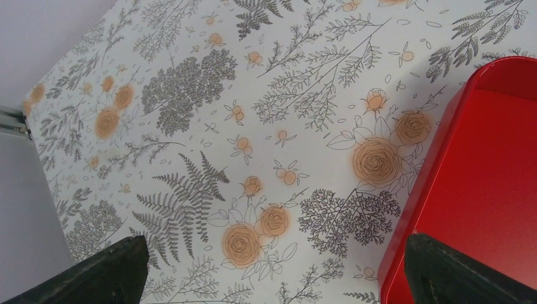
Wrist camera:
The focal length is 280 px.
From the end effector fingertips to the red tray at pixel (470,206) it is 18.7 centimeters.
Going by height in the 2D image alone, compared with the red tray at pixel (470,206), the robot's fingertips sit lower.
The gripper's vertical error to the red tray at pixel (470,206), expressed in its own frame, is 5.3 centimeters down.
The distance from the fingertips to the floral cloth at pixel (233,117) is 20.9 centimeters.
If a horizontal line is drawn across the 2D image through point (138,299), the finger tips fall above it.
